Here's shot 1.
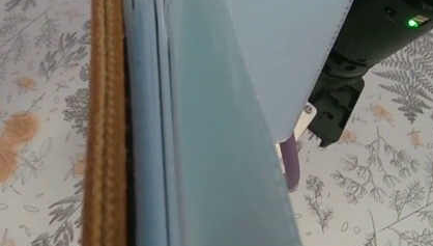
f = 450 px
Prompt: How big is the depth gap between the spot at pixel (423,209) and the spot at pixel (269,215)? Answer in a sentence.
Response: The depth of the spot at pixel (423,209) exceeds that of the spot at pixel (269,215) by 34.8 cm.

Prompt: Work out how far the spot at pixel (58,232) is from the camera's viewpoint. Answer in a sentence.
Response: In camera coordinates, the spot at pixel (58,232) has a depth of 34.9 cm.

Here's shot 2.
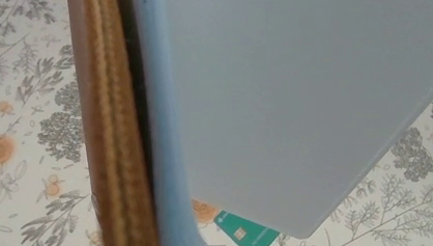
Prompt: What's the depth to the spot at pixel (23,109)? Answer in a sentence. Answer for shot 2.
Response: From where the picture was taken, the spot at pixel (23,109) is about 43.6 cm away.

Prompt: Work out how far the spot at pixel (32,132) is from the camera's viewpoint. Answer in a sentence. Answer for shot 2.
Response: The camera sees the spot at pixel (32,132) at a depth of 42.5 cm.

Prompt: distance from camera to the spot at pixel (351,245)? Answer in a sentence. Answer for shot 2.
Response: The distance between the camera and the spot at pixel (351,245) comes out to 46.4 cm.

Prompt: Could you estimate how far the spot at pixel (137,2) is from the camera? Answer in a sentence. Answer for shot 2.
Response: Looking through the camera, the spot at pixel (137,2) is about 8.2 cm away.

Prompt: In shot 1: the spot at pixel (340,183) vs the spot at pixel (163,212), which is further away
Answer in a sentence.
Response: Seen from the camera, of the spot at pixel (340,183) and the spot at pixel (163,212) the further one is the spot at pixel (340,183).

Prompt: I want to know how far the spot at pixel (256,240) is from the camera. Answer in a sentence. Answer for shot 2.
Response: The camera sees the spot at pixel (256,240) at a depth of 43.6 cm.

